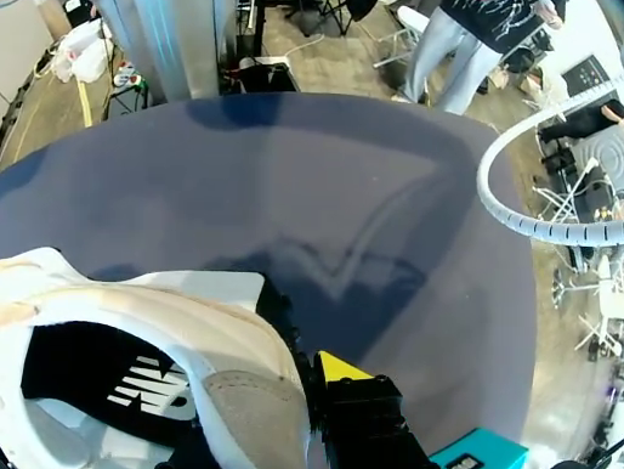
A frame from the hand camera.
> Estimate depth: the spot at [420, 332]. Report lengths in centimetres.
About 33.0 centimetres from the camera.
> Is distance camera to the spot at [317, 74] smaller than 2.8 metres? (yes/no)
Yes.
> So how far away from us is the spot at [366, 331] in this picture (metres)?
Estimated at 0.312 metres.
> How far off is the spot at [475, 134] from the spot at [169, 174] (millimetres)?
I'd say 595 millimetres.
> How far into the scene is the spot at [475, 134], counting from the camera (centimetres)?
Maybe 46.0 centimetres.
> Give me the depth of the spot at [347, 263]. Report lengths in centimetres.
About 32.6 centimetres.
